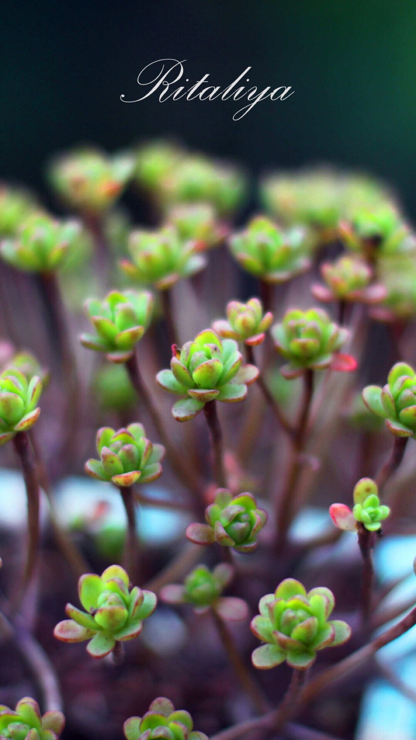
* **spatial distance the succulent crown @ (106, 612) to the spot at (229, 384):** 5.1cm
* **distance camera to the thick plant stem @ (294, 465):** 23.6cm
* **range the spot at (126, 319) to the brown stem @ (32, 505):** 4.7cm
